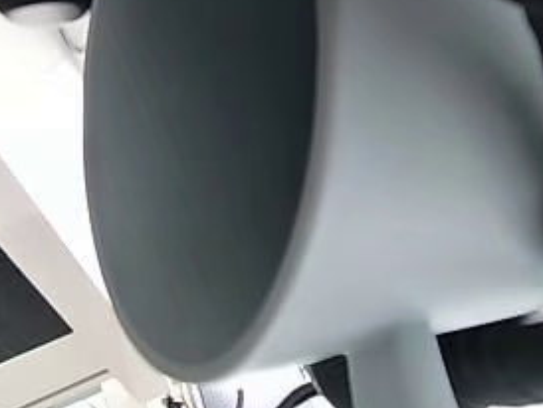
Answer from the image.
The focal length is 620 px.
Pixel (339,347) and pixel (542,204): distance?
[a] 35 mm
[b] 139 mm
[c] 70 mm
[a] 35 mm
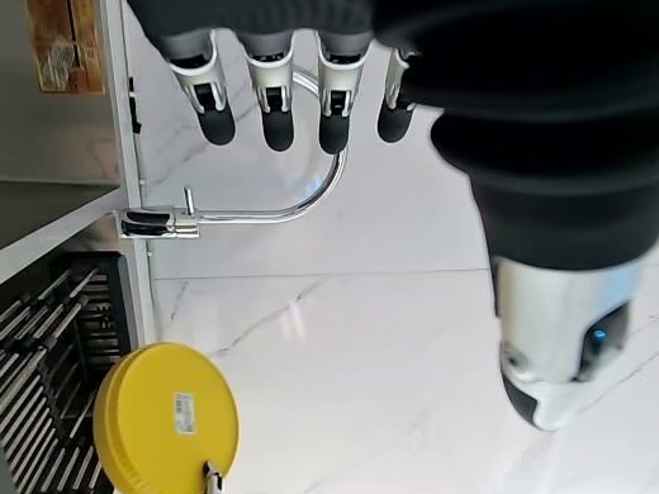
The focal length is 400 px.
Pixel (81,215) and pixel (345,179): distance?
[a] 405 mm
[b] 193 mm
[a] 405 mm
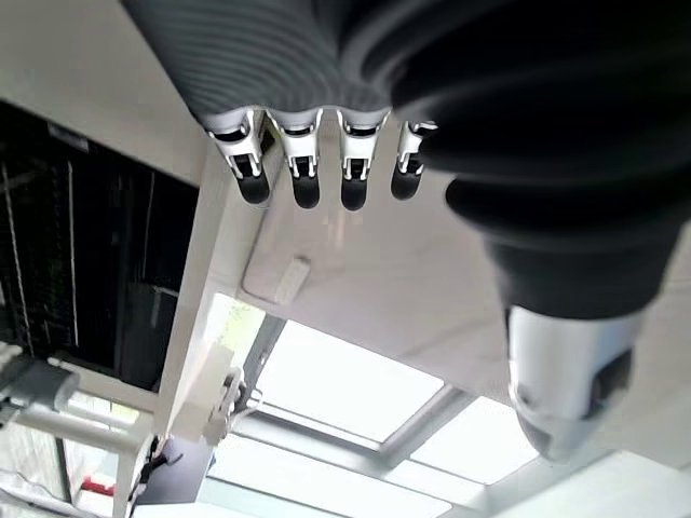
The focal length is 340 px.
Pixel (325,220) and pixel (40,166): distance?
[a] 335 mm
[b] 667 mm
[b] 667 mm
